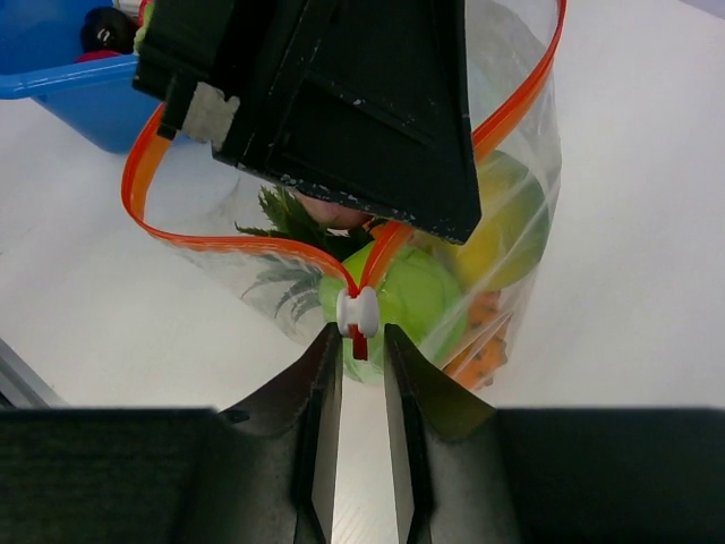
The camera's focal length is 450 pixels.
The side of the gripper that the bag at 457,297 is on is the right.
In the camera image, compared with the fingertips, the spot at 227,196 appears higher.
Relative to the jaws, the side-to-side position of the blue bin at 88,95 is 21.1 cm to the left.
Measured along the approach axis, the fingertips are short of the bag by 3.8 cm.
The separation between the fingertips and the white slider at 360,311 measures 1.3 cm.
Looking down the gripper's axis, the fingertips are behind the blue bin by 24.4 cm.
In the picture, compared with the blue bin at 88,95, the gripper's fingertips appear lower.
